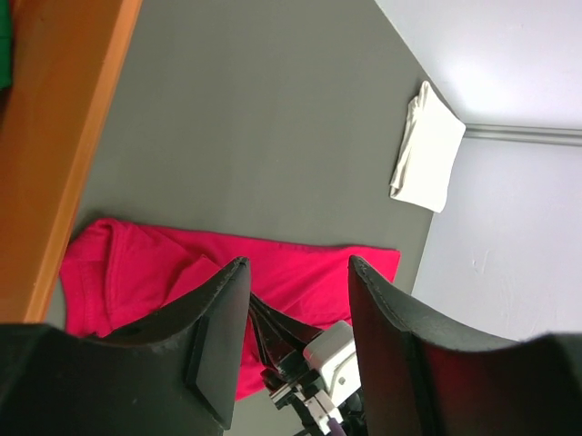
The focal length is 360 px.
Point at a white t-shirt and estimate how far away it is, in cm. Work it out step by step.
Location: (427, 146)
Opposite edges: (413, 203), (441, 101)
Size in pixels = sqrt((441 - 413)^2 + (203 - 101)^2) = 106 px
Actual size: about 22.0 cm
Distance = focal length * actual size / size in pixels = 360 * 22.0 / 106 = 74.7 cm
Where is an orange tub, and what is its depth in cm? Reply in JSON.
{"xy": [55, 136], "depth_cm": 13.2}
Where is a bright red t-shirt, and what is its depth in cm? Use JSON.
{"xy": [300, 267], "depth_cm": 50.5}
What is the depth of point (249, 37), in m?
0.362
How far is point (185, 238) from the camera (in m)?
0.351
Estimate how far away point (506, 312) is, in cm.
82.6
